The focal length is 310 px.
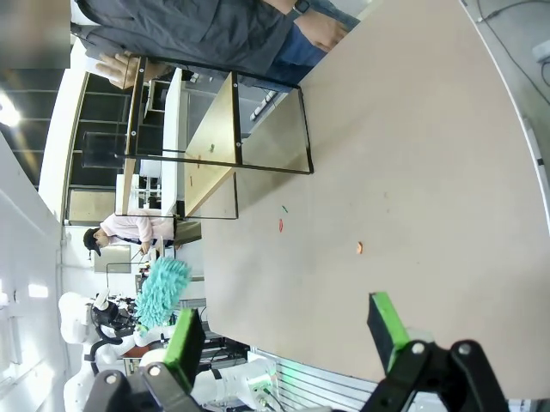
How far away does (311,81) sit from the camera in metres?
0.60

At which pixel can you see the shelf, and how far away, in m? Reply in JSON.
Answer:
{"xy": [225, 129], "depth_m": 0.561}

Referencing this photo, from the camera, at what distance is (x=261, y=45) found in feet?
2.24

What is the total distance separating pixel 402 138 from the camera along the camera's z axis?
0.40m

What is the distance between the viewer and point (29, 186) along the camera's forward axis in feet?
10.51

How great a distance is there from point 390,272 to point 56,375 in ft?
18.66

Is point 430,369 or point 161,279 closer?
point 430,369

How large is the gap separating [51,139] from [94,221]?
6.053ft

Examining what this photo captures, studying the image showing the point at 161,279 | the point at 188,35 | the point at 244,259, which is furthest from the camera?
the point at 244,259

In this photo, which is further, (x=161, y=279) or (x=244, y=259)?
(x=244, y=259)

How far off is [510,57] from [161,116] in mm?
6205

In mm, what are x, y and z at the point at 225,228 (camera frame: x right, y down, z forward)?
(-166, 56, 1024)

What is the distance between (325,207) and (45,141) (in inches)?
244.29

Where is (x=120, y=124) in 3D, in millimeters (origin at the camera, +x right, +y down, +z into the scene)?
(-3138, -1772, 5577)

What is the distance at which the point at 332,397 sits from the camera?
0.72m

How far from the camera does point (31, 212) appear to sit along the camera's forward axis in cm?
333.5

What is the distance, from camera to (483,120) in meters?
0.29

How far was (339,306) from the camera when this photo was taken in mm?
515
